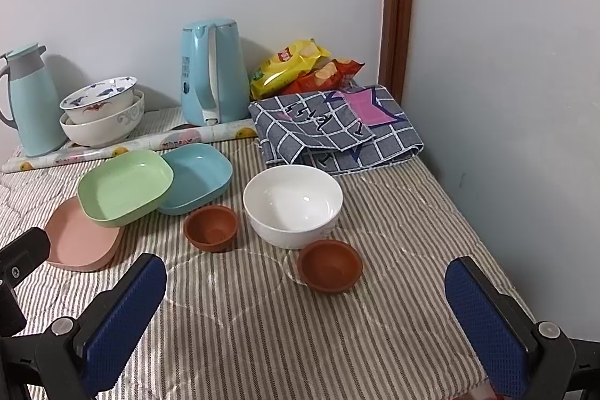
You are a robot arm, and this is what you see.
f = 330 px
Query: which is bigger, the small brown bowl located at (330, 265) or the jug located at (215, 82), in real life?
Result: The jug
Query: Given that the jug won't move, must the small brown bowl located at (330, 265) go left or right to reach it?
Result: Left
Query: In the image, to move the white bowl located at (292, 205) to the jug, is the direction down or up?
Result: Up
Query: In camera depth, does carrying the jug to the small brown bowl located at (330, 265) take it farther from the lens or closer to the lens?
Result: Closer
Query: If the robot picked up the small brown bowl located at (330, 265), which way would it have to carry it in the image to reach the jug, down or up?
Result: Up
